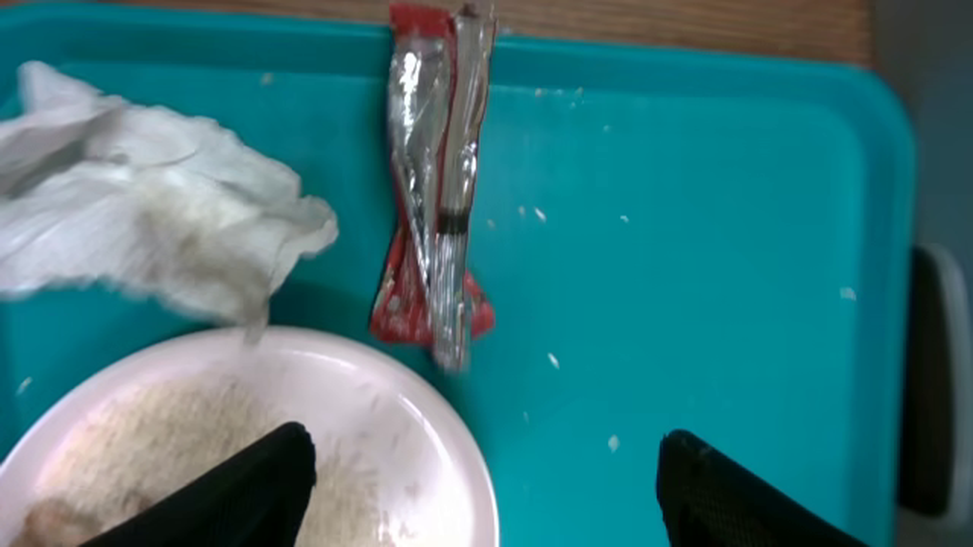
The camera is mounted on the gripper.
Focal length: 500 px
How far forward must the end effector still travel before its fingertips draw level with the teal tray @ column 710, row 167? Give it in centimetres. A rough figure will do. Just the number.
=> 17
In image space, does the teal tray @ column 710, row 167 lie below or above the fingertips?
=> above
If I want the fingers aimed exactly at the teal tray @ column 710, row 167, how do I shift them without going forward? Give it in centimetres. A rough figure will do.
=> 11 right, 1 up
